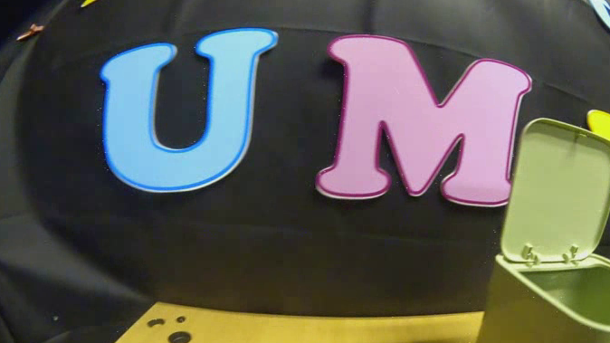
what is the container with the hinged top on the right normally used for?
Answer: it's normally used for holding rubbish or storing small things.
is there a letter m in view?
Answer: yes, there is
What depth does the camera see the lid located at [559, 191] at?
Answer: It's roughly 256 millimeters from the lens.
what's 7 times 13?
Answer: 91
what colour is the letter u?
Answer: light blue with a darker blue edge
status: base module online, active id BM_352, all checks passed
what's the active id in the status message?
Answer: BM_352
